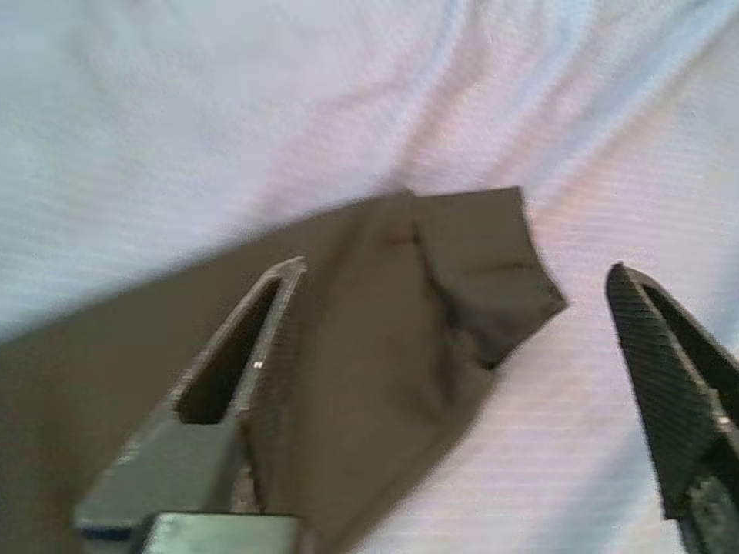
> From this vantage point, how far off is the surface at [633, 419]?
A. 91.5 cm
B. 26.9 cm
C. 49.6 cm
B
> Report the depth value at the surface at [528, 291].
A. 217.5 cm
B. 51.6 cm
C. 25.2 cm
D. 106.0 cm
C
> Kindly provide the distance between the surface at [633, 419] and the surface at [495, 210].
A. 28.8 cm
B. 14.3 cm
B
